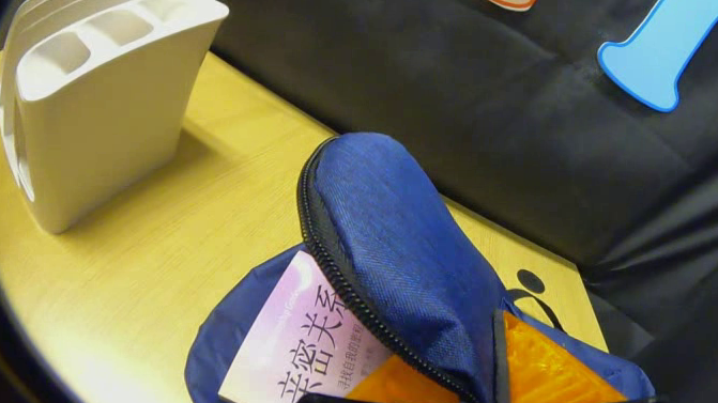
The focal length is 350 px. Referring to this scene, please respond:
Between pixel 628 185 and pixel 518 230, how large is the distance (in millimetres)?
217

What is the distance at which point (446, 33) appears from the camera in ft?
1.385

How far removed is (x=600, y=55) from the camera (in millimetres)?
351

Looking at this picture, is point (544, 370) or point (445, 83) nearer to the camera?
point (544, 370)

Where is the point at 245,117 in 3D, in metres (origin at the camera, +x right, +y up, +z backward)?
(-0.189, 0.139, -0.512)

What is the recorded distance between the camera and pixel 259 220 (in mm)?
379

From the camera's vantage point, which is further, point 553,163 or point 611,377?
point 553,163

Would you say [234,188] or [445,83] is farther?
[445,83]

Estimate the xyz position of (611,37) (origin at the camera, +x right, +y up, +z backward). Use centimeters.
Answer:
(33.4, 26.5, -33.2)

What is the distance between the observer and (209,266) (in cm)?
30.6

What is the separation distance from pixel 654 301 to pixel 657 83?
0.561 meters

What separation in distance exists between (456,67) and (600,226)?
0.403 metres

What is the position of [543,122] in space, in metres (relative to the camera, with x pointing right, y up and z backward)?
(0.266, 0.133, -0.440)

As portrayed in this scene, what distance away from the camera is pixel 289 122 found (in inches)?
21.83

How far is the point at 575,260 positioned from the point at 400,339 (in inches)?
24.03

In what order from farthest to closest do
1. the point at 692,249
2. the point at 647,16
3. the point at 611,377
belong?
the point at 692,249, the point at 647,16, the point at 611,377

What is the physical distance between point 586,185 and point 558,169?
0.063 meters

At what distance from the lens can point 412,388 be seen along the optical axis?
88 millimetres

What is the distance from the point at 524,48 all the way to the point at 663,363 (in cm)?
83.7

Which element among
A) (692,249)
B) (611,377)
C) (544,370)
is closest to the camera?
(544,370)

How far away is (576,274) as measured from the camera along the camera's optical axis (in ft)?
1.749

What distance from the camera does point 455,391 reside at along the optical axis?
82mm

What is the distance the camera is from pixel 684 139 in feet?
1.169
